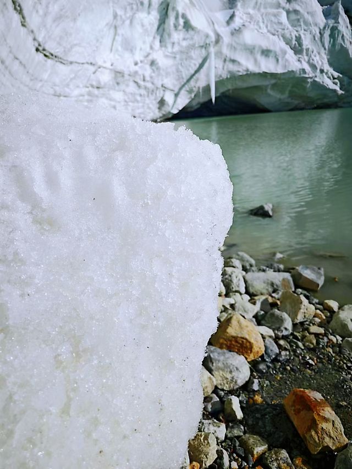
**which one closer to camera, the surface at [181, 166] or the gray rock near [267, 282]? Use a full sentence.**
Between the surface at [181, 166] and the gray rock near [267, 282], the one that comes first in depth is the surface at [181, 166].

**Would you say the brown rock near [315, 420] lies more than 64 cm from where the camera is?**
yes

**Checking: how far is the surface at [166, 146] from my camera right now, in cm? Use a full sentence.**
From the viewpoint of this photo, the surface at [166, 146] is 123.3 cm away.

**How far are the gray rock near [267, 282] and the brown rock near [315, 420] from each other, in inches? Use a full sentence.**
The distance from the gray rock near [267, 282] to the brown rock near [315, 420] is 43.3 in.

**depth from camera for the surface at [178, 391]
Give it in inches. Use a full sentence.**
From the viewpoint of this photo, the surface at [178, 391] is 46.4 in away.

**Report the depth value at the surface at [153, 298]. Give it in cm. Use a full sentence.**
The surface at [153, 298] appears at a camera distance of 114.9 cm.

